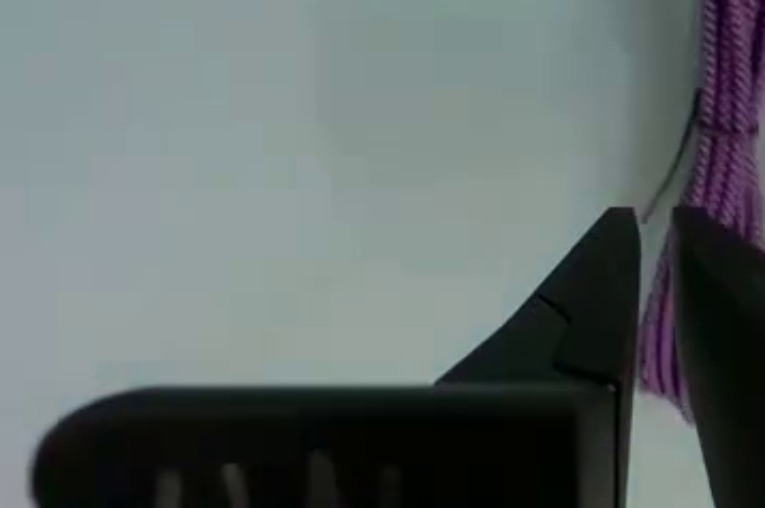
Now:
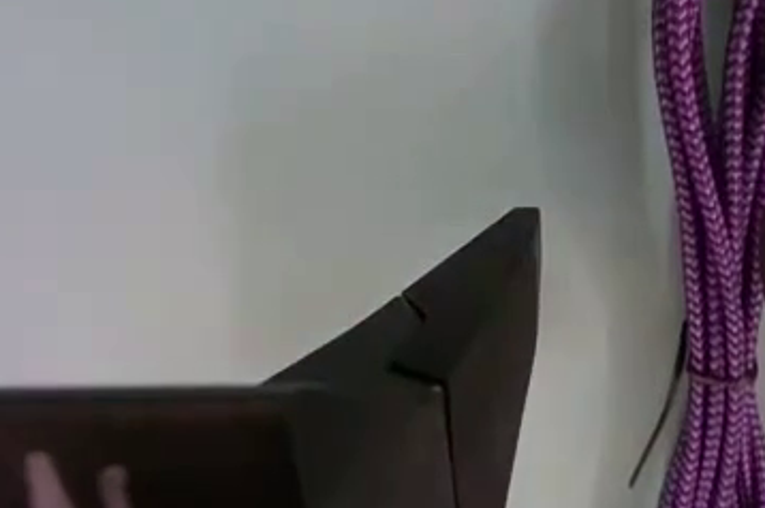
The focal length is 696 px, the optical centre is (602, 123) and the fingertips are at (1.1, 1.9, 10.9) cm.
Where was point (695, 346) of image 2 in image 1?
[708, 106]
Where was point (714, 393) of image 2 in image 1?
[720, 144]
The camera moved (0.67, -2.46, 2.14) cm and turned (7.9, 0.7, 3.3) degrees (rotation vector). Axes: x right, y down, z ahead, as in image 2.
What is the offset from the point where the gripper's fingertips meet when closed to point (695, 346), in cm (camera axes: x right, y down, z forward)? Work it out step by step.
In image 1: (708, 106)
Lens distortion: small
With the camera's turn undone = (708, 106) rotated by (-7.9, -0.7, -3.3) degrees = (701, 196)
Parallax in y = 196 - 346 = -150 px
Pixels from centre = 196 - 123 = 73 px
Depth = (focal length · move down - pixels from centre · move ahead) / parallax = (696 · (-2.46) - 73 · 2.14) / (-150) = (-1712.16 - 156.22) / (-150) = -1868.38 / (-150) = 12.5 cm
Right of the camera = (x - centre x) · depth / focal length = (695 - 602) · 12.5 / 696 = 1.7 cm
Down from the camera = (y - centre y) · depth / focal length = (346 - 123) · 12.5 / 696 = 4.0 cm
Offset = (right, down, depth) - fingertips = (1.7, 4.0, 12.5) - (1.1, 1.9, 10.9) = (0.6, 2.1, 1.6) cm
Between the fingers? no
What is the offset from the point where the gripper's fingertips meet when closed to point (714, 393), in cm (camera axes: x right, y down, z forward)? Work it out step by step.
In image 1: (720, 144)
Lens distortion: small
With the camera's turn undone = (720, 144) rotated by (-7.9, -0.7, -3.3) degrees = (717, 234)
Parallax in y = 234 - 393 = -159 px
Pixels from centre = 234 - 123 = 111 px
Depth = (focal length · move down - pixels from centre · move ahead) / parallax = (696 · (-2.46) - 111 · 2.14) / (-159) = (-1712.16 - 237.54) / (-159) = -1949.7 / (-159) = 12.3 cm
Right of the camera = (x - centre x) · depth / focal length = (714 - 602) · 12.3 / 696 = 2.0 cm
Down from the camera = (y - centre y) · depth / focal length = (393 - 123) · 12.3 / 696 = 4.8 cm
Offset = (right, down, depth) - fingertips = (2.0, 4.8, 12.3) - (1.1, 1.9, 10.9) = (0.9, 2.9, 1.4) cm
Between the fingers? no
